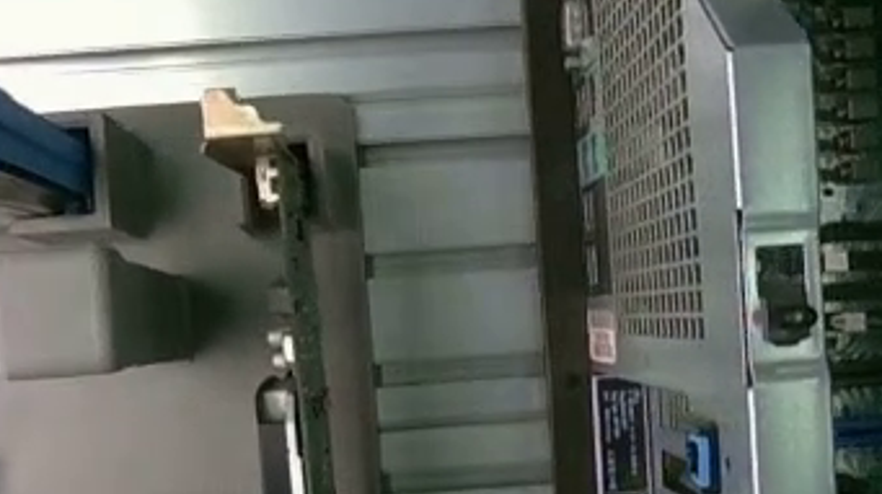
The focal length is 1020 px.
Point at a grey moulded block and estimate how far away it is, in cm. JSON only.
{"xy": [76, 309], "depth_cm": 22.3}
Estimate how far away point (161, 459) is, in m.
0.364
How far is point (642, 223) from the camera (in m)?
0.277
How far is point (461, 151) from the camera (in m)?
0.366
